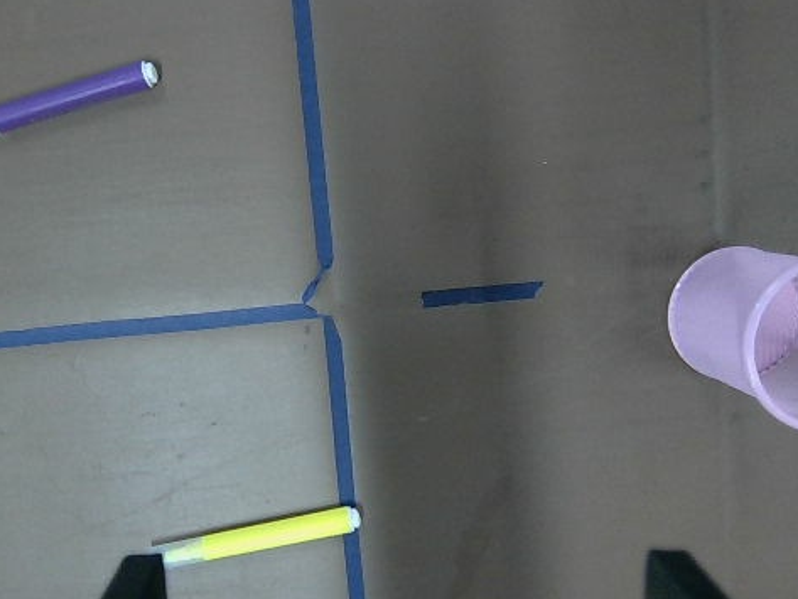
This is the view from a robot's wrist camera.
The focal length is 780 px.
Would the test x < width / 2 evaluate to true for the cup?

no

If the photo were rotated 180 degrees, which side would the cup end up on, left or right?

left

